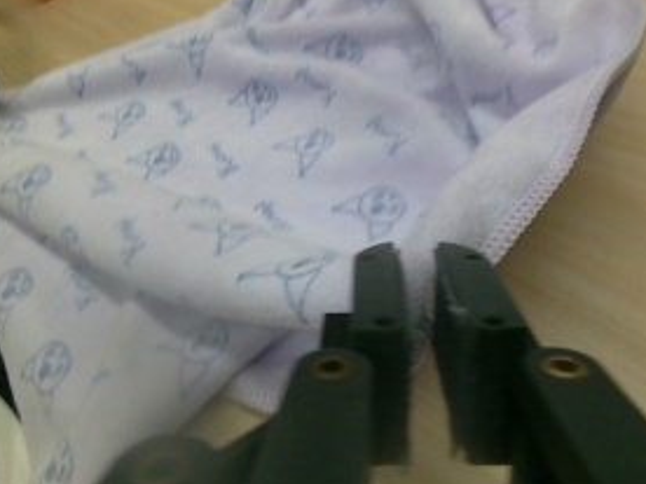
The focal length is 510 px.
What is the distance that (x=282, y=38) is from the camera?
260 mm

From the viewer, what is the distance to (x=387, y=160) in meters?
0.199

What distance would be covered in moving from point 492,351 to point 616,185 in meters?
0.145

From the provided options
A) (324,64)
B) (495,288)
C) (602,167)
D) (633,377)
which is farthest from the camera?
(324,64)

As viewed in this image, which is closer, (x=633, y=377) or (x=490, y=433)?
(x=490, y=433)

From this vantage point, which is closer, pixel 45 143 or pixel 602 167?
pixel 602 167

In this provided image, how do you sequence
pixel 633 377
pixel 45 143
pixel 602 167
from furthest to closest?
pixel 45 143 → pixel 602 167 → pixel 633 377

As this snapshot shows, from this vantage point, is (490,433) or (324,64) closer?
(490,433)

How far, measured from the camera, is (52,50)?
385 mm

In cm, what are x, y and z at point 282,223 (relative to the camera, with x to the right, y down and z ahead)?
(-1.5, -0.7, 20.3)

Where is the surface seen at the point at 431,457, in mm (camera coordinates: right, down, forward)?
(32, 64, 146)

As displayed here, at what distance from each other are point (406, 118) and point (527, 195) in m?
0.090

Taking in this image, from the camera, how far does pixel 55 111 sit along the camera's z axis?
1.036 feet

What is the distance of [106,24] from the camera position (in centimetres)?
38.8

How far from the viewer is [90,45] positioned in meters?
0.374

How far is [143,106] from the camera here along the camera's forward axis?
0.285 metres

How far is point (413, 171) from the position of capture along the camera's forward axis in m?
0.191

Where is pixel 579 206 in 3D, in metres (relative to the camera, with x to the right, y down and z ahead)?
(0.096, -0.013, 0.182)

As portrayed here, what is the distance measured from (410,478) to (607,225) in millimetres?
111

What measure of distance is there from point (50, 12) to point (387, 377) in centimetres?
46.4

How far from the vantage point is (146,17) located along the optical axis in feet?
1.235

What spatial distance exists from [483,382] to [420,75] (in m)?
0.171

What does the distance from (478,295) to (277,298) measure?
0.256 feet
